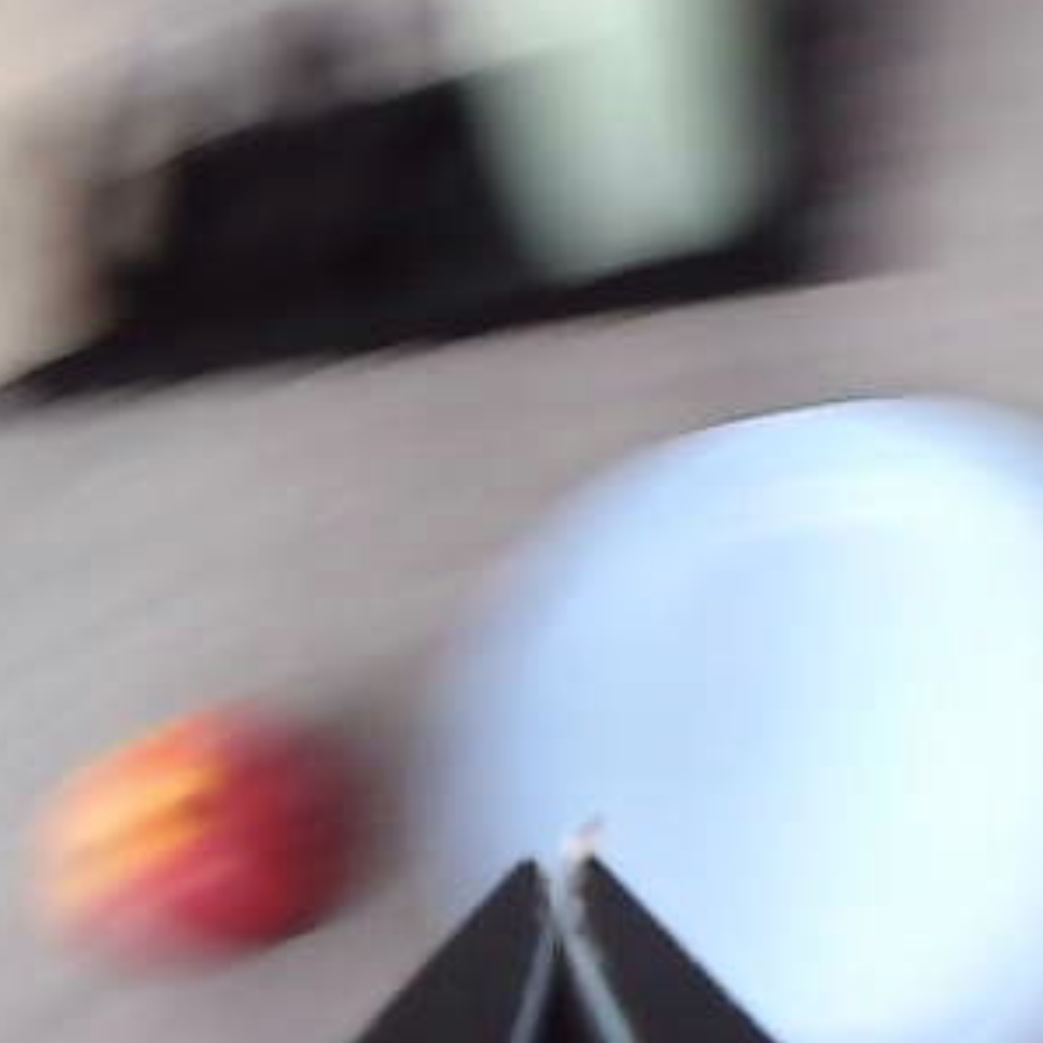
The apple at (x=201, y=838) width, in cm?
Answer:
7.0 cm
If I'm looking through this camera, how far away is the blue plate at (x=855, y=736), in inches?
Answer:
17.0 in
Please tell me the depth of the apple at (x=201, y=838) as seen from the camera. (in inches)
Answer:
17.7 in
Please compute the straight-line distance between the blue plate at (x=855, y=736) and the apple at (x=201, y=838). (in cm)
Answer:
18.7 cm
